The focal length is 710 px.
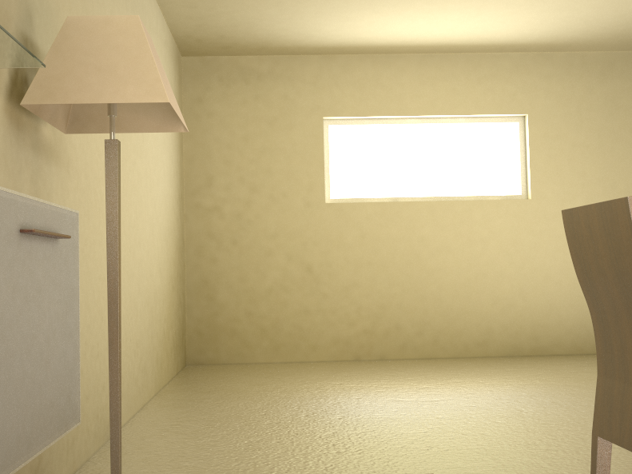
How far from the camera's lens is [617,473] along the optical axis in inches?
116

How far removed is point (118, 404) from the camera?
2544 mm

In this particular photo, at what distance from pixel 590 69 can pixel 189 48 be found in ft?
12.9

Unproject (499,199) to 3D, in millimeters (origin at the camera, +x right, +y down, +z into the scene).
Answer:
(1826, -373, 7079)

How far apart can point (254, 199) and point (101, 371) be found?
3.48 metres

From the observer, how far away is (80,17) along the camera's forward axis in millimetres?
2502

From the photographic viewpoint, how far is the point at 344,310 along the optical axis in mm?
6853

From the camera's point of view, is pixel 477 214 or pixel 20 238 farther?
pixel 477 214

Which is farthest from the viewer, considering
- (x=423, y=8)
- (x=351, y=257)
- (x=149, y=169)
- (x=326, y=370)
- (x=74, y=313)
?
(x=351, y=257)

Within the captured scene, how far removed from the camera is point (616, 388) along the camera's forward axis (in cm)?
189

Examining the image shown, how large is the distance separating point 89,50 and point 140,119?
1.46 ft

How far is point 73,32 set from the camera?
8.12ft

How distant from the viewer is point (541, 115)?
705cm

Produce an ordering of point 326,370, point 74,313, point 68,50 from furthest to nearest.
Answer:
point 326,370
point 68,50
point 74,313

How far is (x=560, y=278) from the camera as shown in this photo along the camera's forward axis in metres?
6.98

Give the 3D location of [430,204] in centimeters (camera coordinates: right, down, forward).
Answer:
(112, -32, 695)

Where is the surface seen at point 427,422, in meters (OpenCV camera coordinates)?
(0.63, 1.05, 4.00)

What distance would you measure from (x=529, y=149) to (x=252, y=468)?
4960 mm

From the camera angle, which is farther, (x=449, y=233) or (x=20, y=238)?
(x=449, y=233)

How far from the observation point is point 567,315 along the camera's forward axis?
6.96m

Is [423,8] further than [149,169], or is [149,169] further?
[423,8]

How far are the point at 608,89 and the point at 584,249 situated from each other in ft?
19.1

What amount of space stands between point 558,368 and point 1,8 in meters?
5.20
